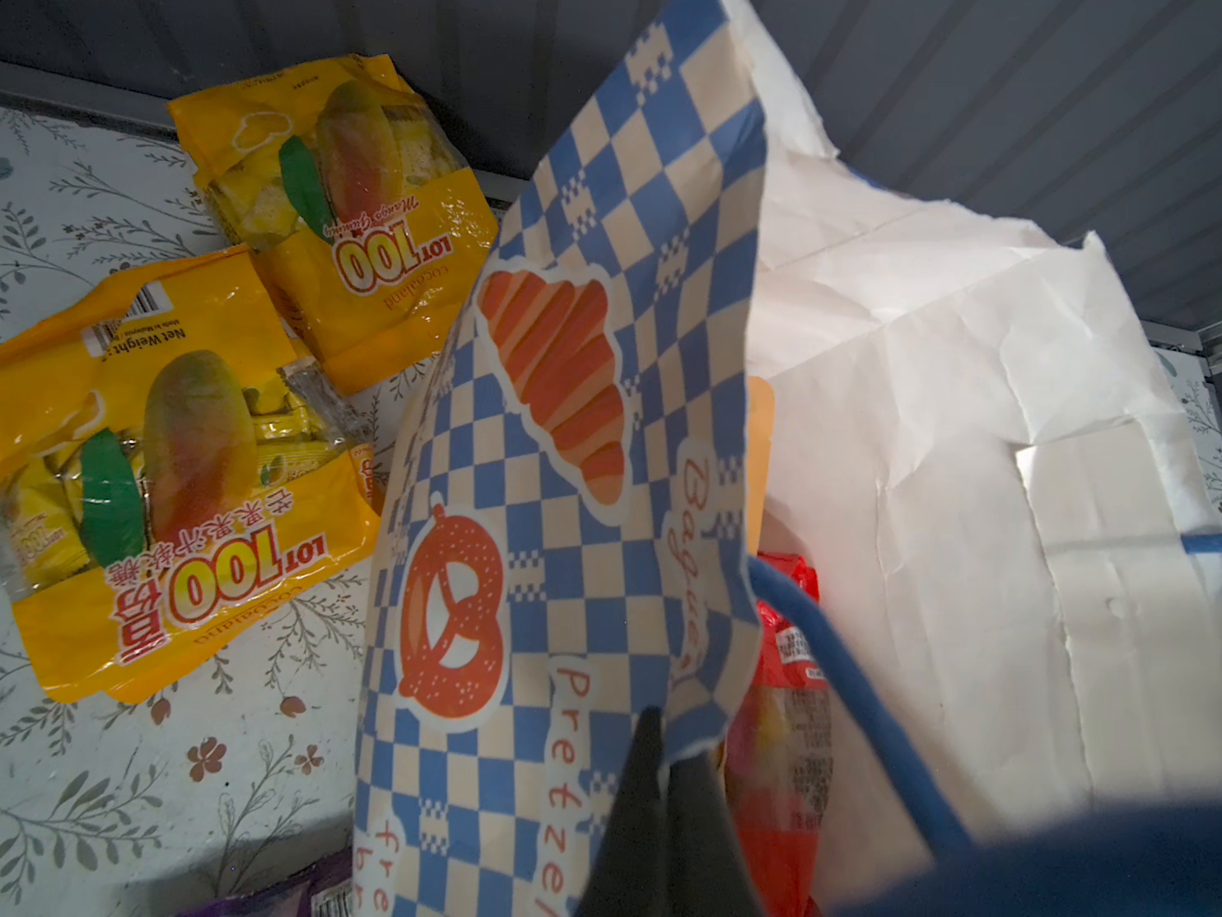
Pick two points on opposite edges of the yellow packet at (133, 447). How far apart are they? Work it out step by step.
True size ≈ 16.1 cm
Edges: (51, 317), (246, 625)
Apparent size = √((246 - 51)² + (625 - 317)²) = 365 px
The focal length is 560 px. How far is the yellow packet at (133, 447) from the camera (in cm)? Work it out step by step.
Distance from the camera = focal length · true size / apparent size = 560 · 16.1 / 365 = 24.7 cm
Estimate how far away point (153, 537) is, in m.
0.242
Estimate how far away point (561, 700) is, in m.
0.121
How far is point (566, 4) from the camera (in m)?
0.318
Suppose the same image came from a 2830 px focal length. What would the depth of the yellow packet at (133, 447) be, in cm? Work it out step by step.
Distance from the camera = focal length · true size / apparent size = 2830 · 16.1 / 365 = 124.8 cm
